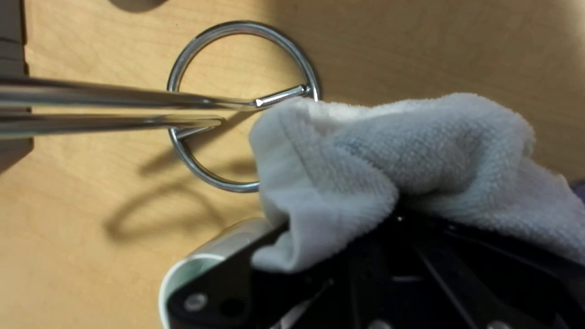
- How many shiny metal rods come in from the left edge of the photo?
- Two
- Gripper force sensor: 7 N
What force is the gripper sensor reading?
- 7 N
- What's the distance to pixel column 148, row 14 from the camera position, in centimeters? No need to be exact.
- Approximately 28 cm.
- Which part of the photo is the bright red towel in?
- The towel is white, not red; it's on the right.
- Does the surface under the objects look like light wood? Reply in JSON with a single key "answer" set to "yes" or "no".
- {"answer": "yes"}
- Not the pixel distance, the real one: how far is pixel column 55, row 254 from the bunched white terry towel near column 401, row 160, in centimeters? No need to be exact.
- Approximately 39 cm.
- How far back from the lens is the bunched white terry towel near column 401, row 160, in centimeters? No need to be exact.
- It's about 9 cm away.
